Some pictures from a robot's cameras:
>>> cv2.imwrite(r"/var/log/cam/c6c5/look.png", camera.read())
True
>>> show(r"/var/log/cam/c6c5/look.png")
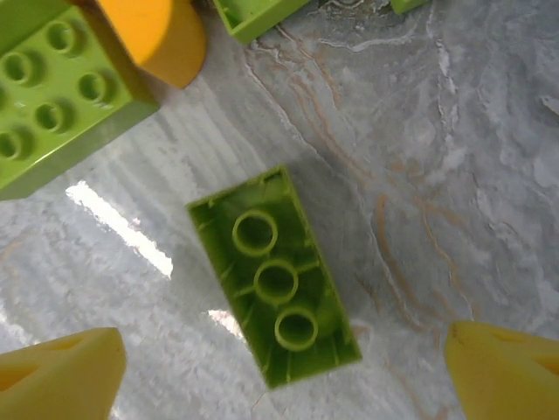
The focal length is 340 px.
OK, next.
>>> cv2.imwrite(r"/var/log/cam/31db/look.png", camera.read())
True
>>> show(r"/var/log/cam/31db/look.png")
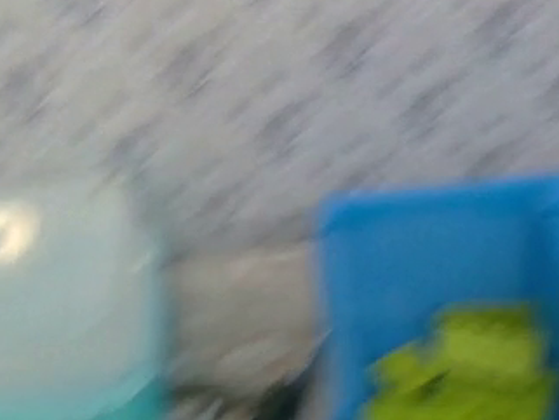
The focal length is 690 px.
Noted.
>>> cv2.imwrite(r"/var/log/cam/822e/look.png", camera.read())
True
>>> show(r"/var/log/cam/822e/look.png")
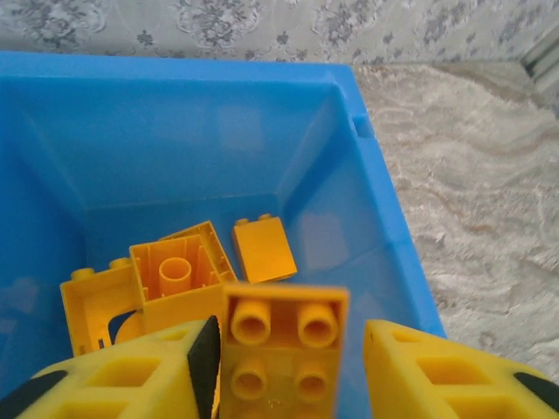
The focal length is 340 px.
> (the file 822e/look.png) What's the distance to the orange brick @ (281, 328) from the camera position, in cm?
9.6 cm or so.
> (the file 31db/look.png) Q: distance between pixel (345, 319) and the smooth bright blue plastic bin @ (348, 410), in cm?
5.7 cm
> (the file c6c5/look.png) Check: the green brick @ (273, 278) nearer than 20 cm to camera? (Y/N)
Y
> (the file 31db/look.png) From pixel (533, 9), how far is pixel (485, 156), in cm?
It's about 12.8 cm.
